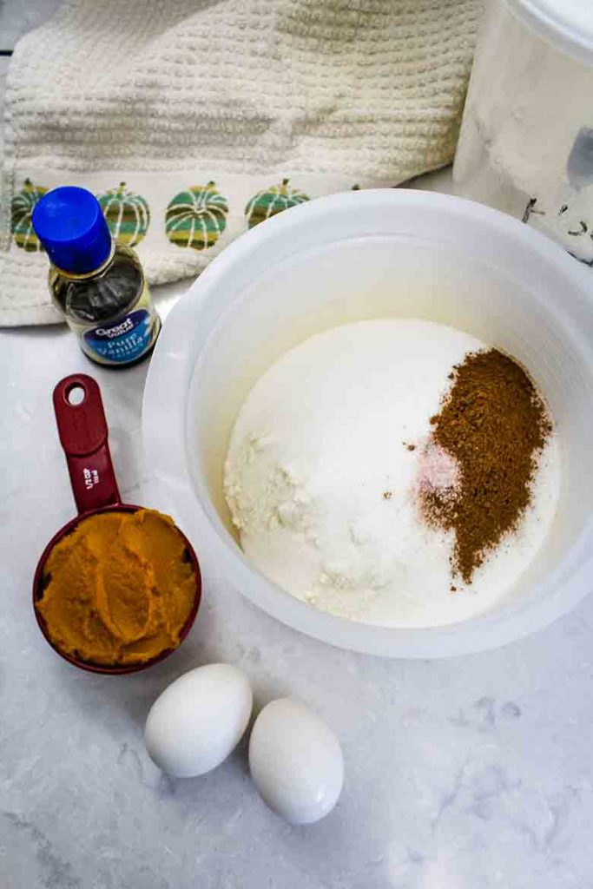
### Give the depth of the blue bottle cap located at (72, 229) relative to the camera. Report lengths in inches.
21.0

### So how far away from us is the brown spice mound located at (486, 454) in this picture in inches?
23.3

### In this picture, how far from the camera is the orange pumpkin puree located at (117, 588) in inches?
21.7

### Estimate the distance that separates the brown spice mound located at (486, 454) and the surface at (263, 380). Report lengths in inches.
4.9

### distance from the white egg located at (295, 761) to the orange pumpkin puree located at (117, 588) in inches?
4.3

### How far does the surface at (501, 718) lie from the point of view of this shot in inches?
23.1

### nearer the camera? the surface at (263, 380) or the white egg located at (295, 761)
white egg located at (295, 761)

